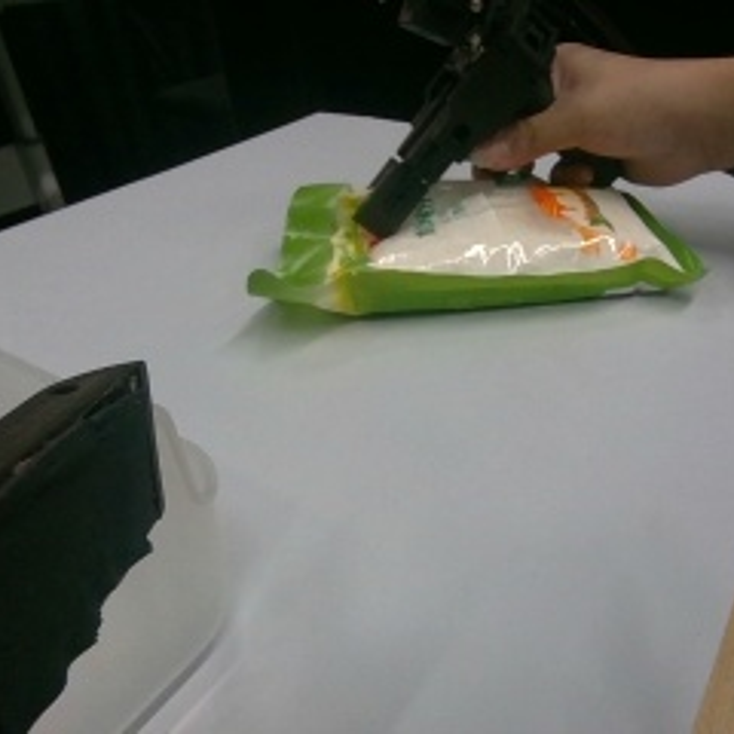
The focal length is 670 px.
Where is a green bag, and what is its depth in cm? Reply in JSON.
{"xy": [518, 243], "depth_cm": 33.0}
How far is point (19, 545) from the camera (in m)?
0.061
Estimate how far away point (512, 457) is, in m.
0.246
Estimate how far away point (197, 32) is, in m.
1.961
